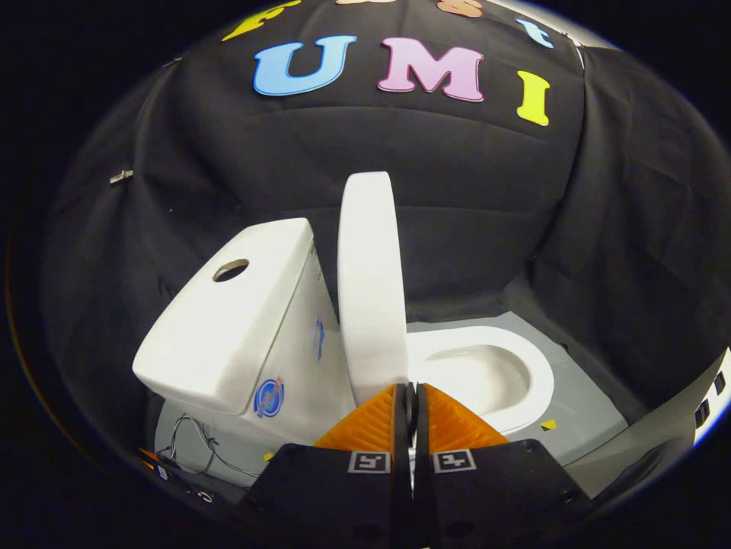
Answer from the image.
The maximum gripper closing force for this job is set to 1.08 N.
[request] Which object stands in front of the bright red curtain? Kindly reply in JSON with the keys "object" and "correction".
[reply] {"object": "toilet", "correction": "The curtain is black, not bright red."}
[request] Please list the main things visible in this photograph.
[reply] Toilet, gripper, black curtain, coloured letters, cables
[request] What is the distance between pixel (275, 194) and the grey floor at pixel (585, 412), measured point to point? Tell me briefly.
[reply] Just about 1.523 m.
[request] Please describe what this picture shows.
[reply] A wide-angle view shows a gripper with orange fingers in front of a white toilet, with black fabric and colourful letters behind it.
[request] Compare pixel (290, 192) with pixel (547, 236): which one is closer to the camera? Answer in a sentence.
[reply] Pixel (290, 192) is closest.
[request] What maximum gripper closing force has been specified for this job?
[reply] 1.08 N
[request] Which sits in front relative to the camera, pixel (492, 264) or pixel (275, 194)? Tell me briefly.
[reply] Going with pixel (275, 194).
